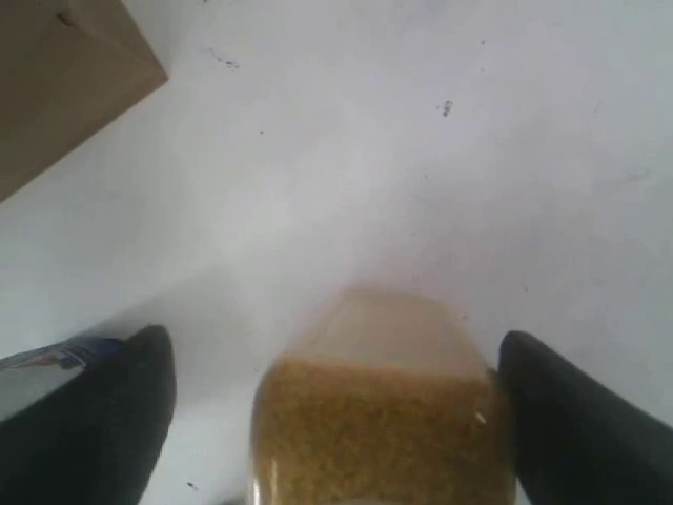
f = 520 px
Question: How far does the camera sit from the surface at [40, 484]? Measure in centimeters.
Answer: Estimated at 6.8cm.

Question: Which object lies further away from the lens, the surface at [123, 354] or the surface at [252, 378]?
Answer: The surface at [252, 378] is further.

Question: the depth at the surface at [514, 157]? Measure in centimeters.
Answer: I'd estimate 22.8cm.

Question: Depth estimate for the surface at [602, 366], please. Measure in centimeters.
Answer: 22.2cm or so.

